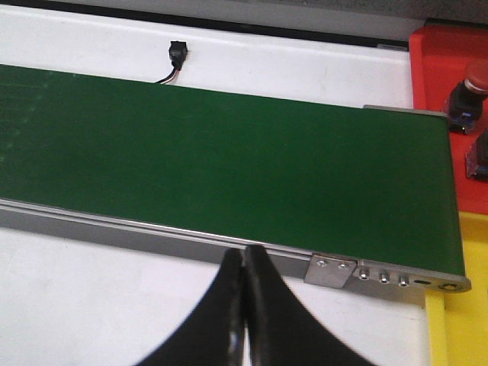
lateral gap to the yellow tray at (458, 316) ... right 18.0 cm
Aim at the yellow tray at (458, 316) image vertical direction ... down
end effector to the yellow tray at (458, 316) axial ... 15.5 cm
